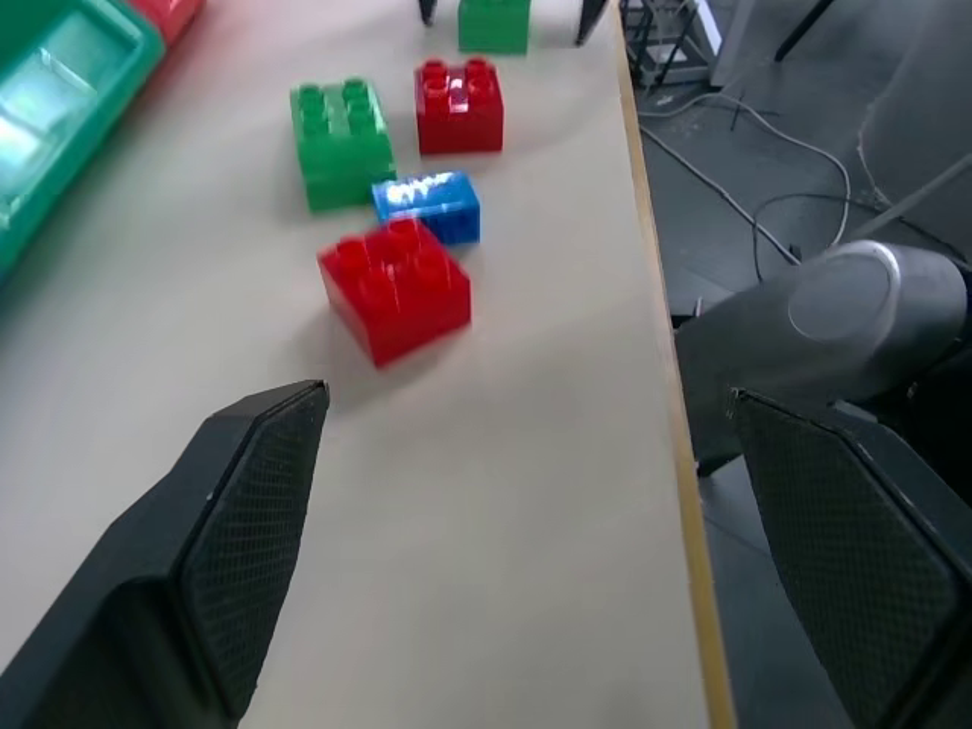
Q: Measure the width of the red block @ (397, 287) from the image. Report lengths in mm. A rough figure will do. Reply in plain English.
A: The width of the red block @ (397, 287) is 37 mm.
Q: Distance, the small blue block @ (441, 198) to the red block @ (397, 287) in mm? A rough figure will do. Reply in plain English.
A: The direct distance between the small blue block @ (441, 198) and the red block @ (397, 287) works out to 47 mm.
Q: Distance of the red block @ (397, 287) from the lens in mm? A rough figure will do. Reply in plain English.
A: The distance from the camera to the red block @ (397, 287) comes out to 167 mm.
